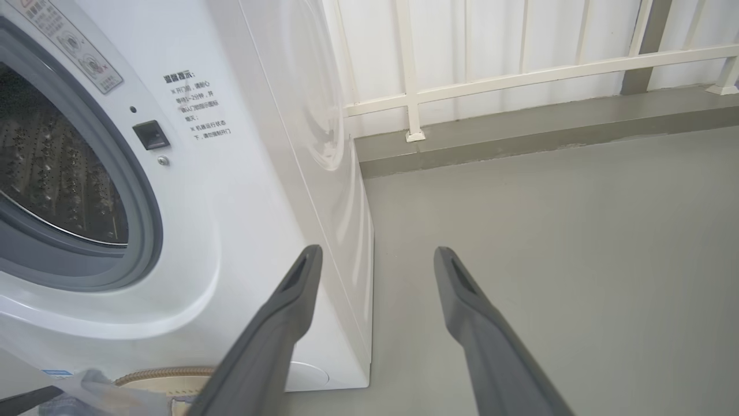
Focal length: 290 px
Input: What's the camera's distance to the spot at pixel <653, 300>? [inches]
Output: 19.0 inches.
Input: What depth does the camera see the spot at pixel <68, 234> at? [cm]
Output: 39.7 centimetres.
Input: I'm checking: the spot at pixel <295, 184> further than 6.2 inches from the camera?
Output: Yes.
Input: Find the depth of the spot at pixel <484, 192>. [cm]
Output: 84.7 centimetres.
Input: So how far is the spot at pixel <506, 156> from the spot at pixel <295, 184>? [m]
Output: 0.918 metres.
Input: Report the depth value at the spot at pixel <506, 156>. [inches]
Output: 38.7 inches.
